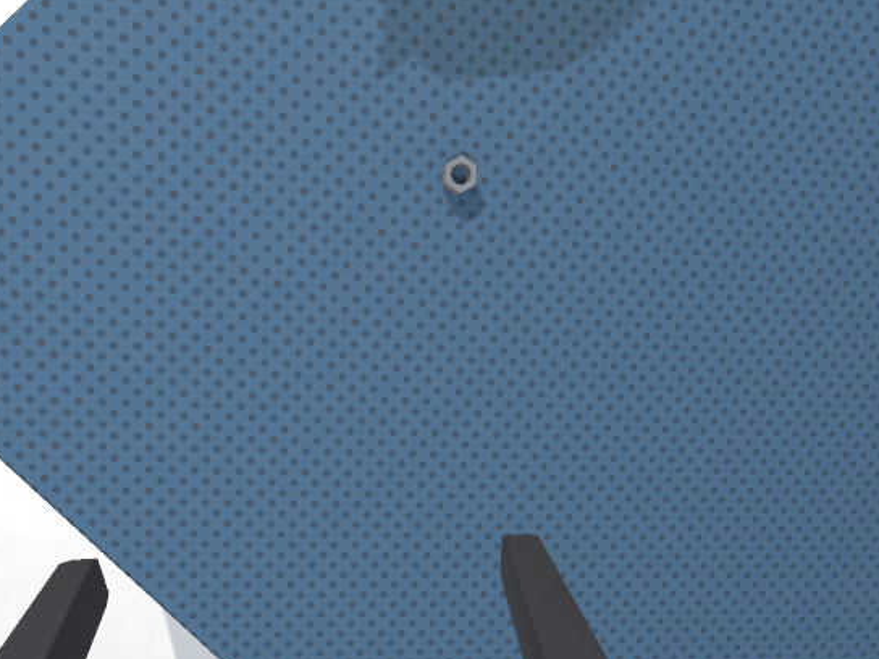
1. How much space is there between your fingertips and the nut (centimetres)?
30.8
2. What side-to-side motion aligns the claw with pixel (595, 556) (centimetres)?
right: 15.0
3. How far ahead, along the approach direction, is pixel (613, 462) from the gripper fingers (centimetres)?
25.6
